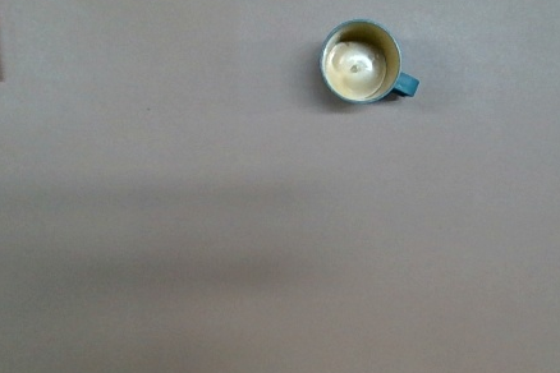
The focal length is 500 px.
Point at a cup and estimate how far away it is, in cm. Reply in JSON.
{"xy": [361, 60], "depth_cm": 57.8}
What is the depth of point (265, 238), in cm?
63.2
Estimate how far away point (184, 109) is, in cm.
59.7
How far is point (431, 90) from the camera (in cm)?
58.7
